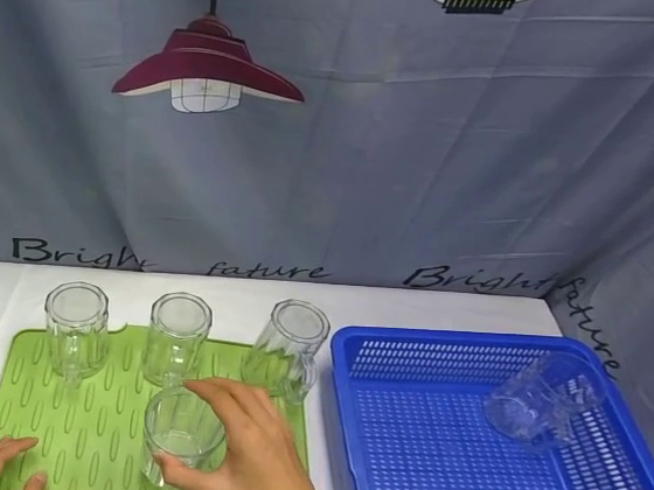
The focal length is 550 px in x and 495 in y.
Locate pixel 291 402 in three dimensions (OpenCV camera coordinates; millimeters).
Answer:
(-45, 227, 719)

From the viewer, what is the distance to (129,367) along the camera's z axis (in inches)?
27.79

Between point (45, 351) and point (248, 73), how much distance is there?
473mm

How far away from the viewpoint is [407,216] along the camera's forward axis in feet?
2.561

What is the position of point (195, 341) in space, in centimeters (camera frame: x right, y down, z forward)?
(-16.3, 13.6, 68.0)

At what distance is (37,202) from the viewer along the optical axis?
665 millimetres

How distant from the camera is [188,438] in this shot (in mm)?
620

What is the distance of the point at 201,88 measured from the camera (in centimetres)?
58.7

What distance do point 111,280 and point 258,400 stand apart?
0.410m

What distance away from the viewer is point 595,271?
94.4 centimetres

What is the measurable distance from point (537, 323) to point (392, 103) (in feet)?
1.843

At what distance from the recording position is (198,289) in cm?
87.0

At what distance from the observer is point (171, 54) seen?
533 mm

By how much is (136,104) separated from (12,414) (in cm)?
44.9

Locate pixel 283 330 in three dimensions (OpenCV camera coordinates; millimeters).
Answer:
(-52, 114, 672)

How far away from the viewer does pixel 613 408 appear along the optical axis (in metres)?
0.750

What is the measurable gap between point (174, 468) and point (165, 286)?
425 millimetres
